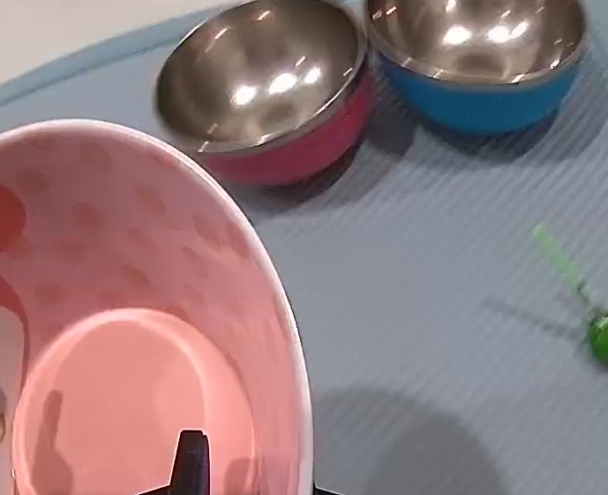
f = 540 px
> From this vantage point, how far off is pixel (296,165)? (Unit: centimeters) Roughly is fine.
Approximately 26 centimeters.
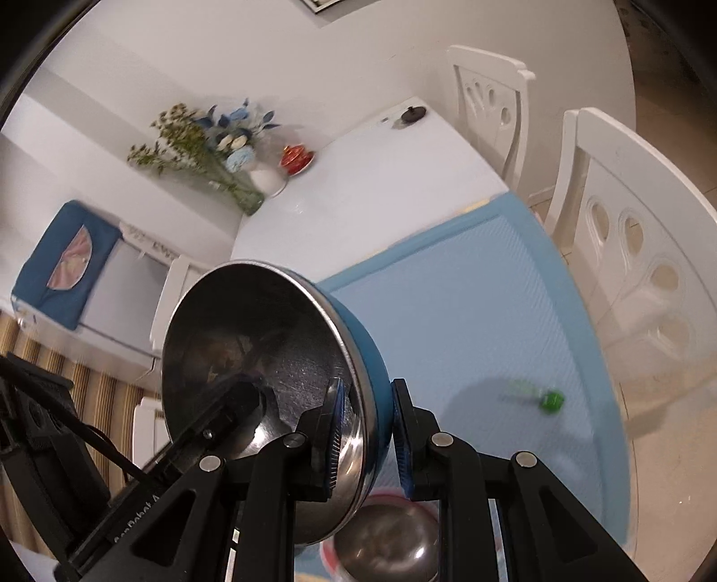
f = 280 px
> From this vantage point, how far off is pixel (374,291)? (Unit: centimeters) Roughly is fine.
Approximately 42 centimeters.
